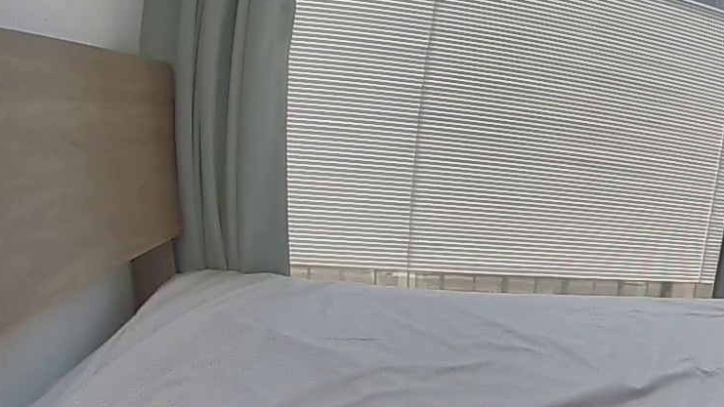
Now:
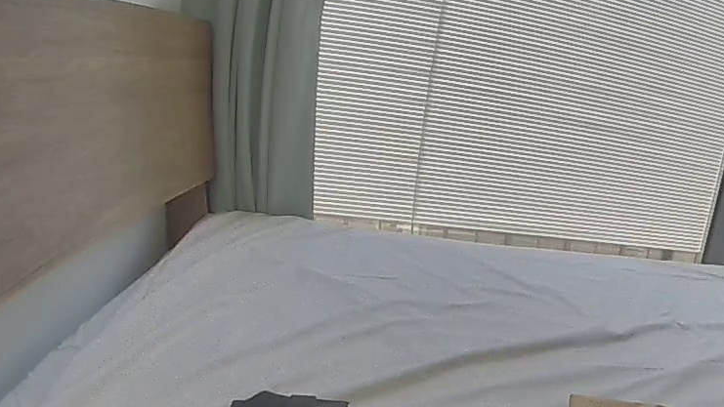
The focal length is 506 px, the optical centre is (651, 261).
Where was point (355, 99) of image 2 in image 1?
[342, 148]
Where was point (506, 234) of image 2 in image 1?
[502, 282]
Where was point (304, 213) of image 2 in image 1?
[280, 269]
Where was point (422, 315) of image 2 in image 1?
[409, 384]
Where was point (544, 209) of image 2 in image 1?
[541, 252]
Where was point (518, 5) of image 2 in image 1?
[501, 34]
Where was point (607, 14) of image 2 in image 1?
[596, 39]
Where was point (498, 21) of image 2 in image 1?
[481, 53]
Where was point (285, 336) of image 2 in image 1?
out of view
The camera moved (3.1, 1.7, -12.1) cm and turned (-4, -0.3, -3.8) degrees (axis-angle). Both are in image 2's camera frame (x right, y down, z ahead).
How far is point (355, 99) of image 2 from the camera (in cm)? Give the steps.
In image 1: (342, 148)
Lens distortion: too large to triangulate
Estimated depth ≈ 122.1 cm
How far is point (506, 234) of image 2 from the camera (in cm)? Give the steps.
In image 1: (502, 282)
Lens distortion: small
With the camera's turn undone = (502, 282) rotated by (4, 0.3, 3.8) degrees = (505, 237)
Disparity in y = 237 - 234 = 3 px, too small to triangulate
Estimated depth ≈ 153.4 cm
